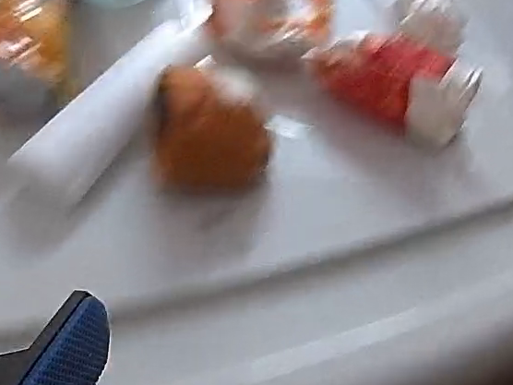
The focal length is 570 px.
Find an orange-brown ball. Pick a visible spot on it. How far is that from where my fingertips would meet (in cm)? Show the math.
Where the fingertips would meet: pixel (323, 295), depth ≈ 13.1 cm
Orange-brown ball: pixel (210, 129), depth ≈ 22.6 cm
Ahead = object depth − fingertip depth = 22.6 − 13.1 = 9.5 cm
Right of the fingertips ≈ -4.5 cm
Down from the fingertips ≈ -4.2 cm
Total distance = √(ahead² + right² + down²) = √(9.5² + (-4.5)² + (-4.2)²) = 11.3 cm
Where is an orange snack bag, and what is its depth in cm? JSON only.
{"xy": [17, 37], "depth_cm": 24.0}
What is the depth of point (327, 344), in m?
0.196
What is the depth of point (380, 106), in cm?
28.1
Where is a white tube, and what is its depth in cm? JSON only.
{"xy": [109, 111], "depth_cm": 24.6}
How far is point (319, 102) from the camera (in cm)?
29.5
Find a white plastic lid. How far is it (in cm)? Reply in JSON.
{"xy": [413, 231], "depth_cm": 24.1}
